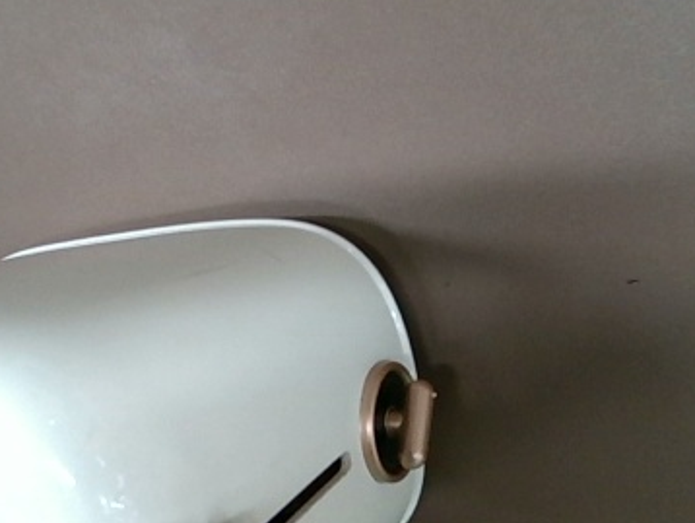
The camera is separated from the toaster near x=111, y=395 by 0.154 m.
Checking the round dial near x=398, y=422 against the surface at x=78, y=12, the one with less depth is the round dial near x=398, y=422.
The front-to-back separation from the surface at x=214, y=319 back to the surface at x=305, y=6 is 0.077 m.
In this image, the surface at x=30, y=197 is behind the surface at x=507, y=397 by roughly 0.084 m.
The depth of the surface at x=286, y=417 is 0.192 m.
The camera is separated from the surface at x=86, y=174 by 0.330 m.
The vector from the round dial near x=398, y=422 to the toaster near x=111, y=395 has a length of 0.107 m.
